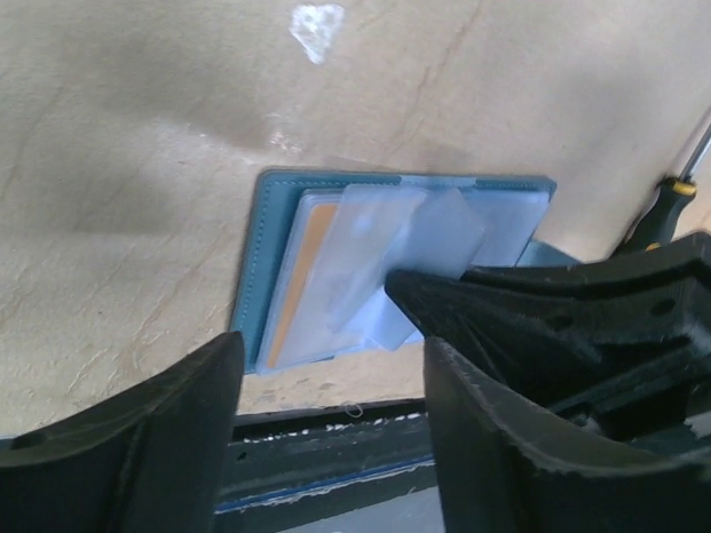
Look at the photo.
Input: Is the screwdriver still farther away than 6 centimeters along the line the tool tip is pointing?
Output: yes
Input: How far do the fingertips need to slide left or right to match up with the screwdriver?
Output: right by 20.0 centimeters
